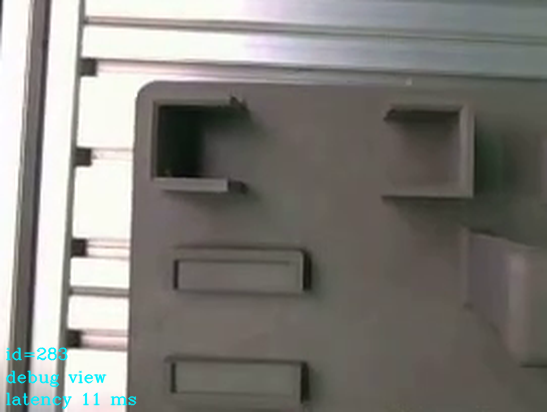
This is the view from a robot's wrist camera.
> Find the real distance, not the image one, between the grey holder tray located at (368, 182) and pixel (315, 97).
About 4.3 centimetres.
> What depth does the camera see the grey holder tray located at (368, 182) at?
About 34.0 centimetres.
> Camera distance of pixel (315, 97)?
About 34.2 centimetres.
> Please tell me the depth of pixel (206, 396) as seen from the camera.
About 33.8 centimetres.
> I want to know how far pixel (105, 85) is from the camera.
About 35.8 centimetres.
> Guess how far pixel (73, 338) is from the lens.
About 36.2 centimetres.
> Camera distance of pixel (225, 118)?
About 34.6 centimetres.
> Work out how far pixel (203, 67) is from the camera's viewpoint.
About 35.5 centimetres.
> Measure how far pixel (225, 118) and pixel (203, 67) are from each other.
About 2.7 centimetres.
